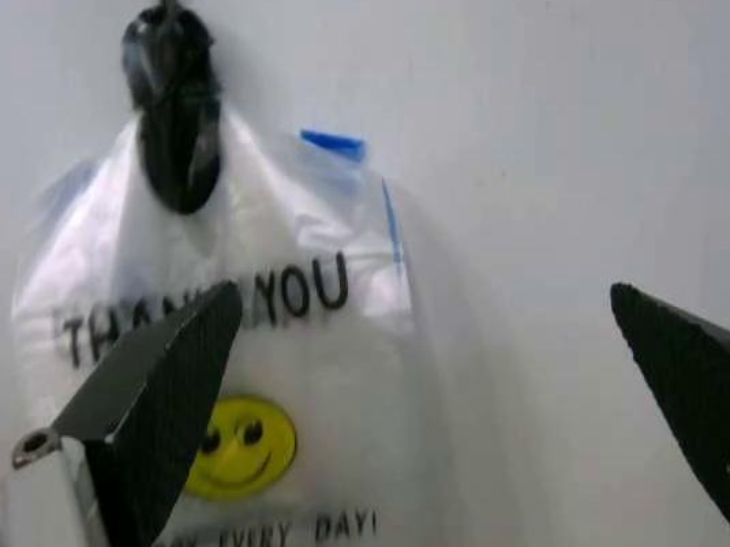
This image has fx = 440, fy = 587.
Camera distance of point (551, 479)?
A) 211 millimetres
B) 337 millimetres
B
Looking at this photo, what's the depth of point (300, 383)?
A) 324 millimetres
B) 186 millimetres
A
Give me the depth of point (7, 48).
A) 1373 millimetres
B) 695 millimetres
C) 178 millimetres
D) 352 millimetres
D
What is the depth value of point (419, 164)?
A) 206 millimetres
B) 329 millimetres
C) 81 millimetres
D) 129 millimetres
B
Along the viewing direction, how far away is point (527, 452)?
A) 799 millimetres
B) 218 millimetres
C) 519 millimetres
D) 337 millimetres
D
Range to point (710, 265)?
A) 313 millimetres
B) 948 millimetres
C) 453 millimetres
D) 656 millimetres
A
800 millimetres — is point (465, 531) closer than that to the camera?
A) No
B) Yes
B
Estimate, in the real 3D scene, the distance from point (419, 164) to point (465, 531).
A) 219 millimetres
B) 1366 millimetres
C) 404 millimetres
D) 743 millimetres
A
